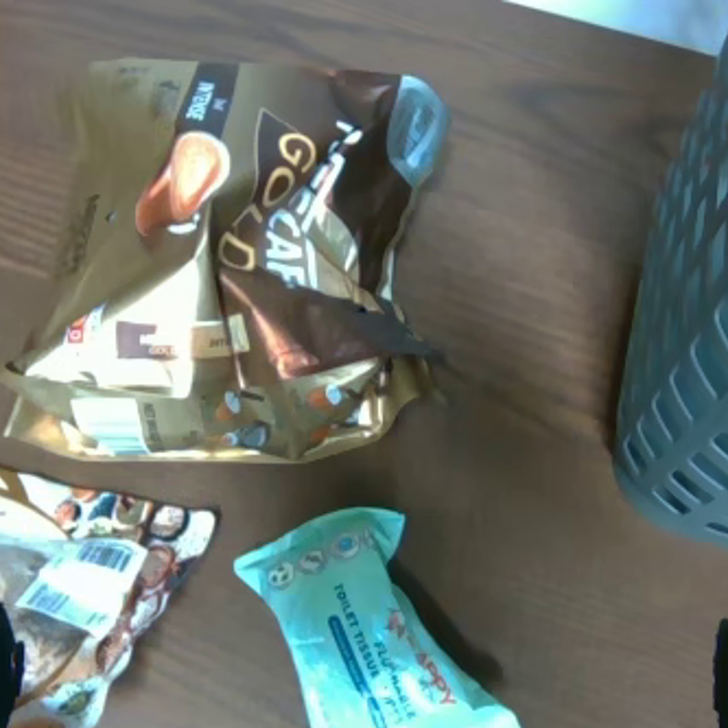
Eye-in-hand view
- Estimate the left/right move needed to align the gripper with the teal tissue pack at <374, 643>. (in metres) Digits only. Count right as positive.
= 0.003
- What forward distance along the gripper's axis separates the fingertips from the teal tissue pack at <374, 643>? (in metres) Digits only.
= 0.143
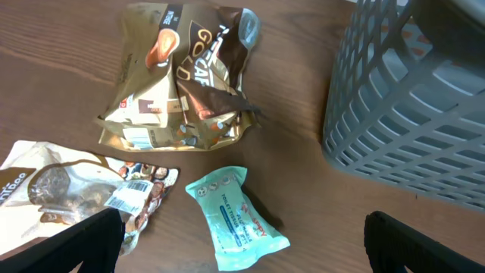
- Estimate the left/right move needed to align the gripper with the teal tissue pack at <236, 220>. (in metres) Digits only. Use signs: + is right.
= -0.008
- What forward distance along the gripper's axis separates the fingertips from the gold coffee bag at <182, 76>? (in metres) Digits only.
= 0.236
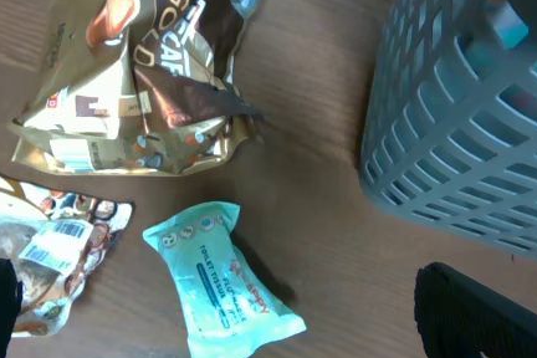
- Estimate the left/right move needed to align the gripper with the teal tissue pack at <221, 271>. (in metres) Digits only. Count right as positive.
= 0.003
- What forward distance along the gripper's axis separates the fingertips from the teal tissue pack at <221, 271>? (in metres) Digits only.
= 0.149
